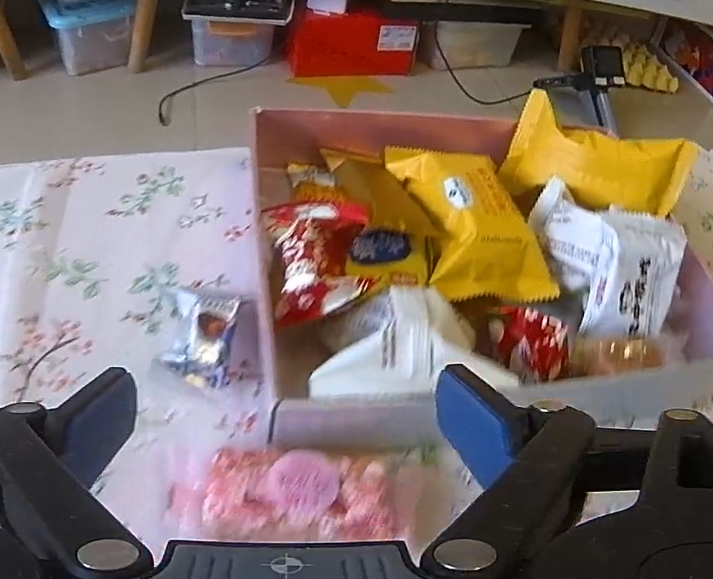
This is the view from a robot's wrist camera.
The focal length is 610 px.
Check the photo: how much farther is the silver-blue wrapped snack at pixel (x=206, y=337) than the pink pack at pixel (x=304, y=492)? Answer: 1.9 inches.
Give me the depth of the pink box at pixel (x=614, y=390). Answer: That's 10.1 inches.
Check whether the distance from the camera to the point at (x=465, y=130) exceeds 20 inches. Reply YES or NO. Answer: NO.
